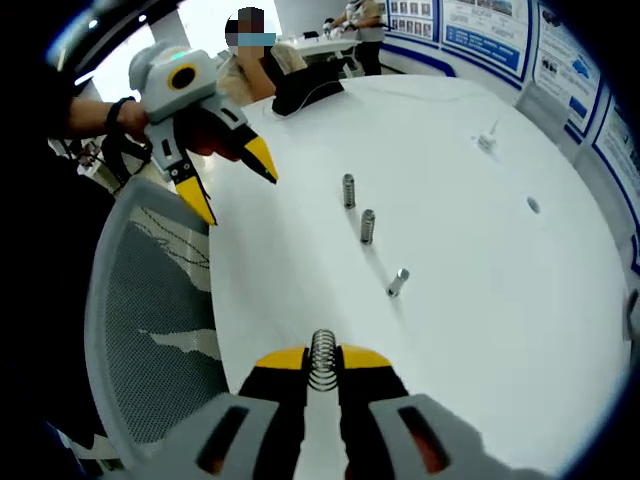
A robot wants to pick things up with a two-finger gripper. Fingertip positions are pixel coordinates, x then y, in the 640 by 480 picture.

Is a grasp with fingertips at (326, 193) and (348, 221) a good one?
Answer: No

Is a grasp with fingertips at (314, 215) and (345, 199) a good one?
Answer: No

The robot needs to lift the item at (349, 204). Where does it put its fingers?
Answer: [[339, 189], [360, 196]]

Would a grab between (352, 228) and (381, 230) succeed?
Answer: Yes

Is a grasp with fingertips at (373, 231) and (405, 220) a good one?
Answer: No

